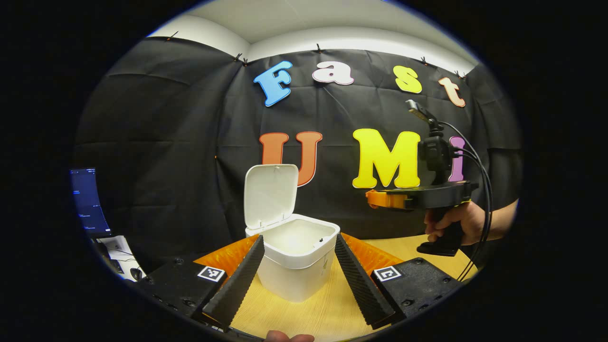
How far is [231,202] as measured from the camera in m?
0.80

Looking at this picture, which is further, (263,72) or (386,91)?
(263,72)

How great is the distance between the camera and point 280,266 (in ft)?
0.91

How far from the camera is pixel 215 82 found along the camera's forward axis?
666 millimetres

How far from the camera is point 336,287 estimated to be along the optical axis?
395 mm

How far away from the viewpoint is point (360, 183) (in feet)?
2.13

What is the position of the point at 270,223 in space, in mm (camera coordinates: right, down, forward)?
(-95, 156, 408)

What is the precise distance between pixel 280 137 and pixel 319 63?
0.58m

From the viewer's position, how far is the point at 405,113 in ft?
1.91

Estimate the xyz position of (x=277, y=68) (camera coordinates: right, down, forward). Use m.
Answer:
(-0.164, -0.755, 0.713)

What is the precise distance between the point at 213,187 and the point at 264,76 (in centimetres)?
83.1

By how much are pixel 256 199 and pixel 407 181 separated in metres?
0.65

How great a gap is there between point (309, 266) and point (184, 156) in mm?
770

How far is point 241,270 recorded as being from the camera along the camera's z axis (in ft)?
0.25

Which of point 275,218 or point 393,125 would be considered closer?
point 275,218

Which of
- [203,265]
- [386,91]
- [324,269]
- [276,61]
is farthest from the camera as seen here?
[276,61]

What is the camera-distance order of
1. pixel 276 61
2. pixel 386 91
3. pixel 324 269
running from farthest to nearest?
pixel 276 61 > pixel 386 91 > pixel 324 269

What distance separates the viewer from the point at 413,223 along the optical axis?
0.61 meters

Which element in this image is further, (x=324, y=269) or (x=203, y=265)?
(x=324, y=269)

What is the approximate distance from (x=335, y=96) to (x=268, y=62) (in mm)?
571

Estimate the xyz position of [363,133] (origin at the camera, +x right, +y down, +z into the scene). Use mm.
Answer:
(274, -217, 631)

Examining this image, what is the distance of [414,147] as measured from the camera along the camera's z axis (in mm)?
571

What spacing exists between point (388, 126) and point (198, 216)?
111.6cm
